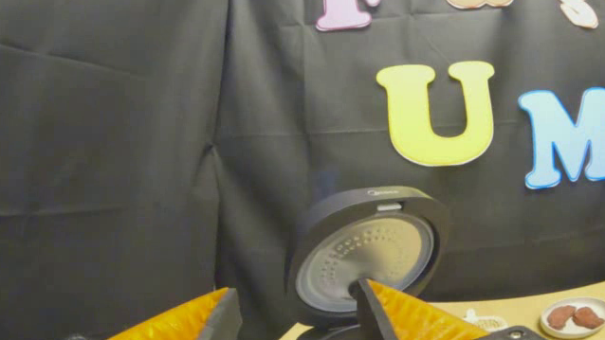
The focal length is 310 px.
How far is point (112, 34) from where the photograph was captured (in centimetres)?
61.6

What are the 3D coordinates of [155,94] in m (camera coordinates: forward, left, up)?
(0.764, 0.419, 0.235)

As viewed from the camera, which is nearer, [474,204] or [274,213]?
[474,204]

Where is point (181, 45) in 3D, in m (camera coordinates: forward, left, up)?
(0.849, 0.396, 0.449)

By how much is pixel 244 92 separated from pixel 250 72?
0.081 m

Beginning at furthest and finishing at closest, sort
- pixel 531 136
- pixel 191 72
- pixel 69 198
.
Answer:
pixel 191 72 → pixel 531 136 → pixel 69 198

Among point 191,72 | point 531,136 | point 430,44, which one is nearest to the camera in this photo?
point 531,136

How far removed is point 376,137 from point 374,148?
3.4 centimetres

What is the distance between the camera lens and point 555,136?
2.140ft

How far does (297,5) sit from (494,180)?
3.022ft

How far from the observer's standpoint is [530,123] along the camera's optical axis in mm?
684

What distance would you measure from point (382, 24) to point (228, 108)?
60.3 centimetres

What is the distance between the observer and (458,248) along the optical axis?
0.750m

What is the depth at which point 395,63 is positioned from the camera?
816 millimetres

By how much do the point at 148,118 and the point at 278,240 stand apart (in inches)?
22.01

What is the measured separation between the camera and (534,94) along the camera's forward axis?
2.216ft

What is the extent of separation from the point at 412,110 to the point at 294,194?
1.435ft

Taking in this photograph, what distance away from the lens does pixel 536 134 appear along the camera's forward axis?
0.677 meters

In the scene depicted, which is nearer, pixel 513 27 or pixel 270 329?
pixel 513 27

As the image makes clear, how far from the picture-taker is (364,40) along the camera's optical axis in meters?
0.850

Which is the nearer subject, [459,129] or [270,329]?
[459,129]

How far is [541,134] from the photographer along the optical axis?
670 millimetres

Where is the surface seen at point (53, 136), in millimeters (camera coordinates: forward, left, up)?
(501, 550, 62)
